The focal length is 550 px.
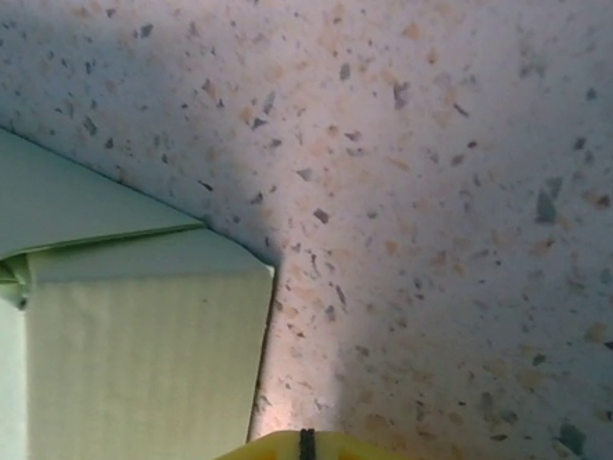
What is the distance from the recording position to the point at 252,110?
9.6cm

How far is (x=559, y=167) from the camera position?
0.224 feet

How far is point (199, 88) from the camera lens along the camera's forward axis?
102mm

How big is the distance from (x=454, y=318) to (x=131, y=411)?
0.054 metres

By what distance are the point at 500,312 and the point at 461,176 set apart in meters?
0.020

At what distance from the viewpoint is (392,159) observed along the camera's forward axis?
81 millimetres

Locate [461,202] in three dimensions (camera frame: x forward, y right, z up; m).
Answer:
(0.076, 0.022, 0.004)

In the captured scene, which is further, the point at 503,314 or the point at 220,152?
the point at 220,152

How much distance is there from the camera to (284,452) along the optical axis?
3.12 inches

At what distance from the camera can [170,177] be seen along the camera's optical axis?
0.111 meters

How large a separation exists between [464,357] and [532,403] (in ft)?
0.036

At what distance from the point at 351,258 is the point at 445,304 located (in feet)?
0.055

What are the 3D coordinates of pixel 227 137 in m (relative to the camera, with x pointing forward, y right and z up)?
(0.100, -0.014, 0.017)

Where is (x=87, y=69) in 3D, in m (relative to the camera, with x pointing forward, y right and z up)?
(0.121, -0.048, 0.035)

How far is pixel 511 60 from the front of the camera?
0.070 m

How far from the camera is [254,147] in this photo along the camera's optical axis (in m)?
0.097

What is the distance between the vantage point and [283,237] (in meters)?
0.096

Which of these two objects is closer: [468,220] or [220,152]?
[468,220]

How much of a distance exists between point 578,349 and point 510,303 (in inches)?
0.40
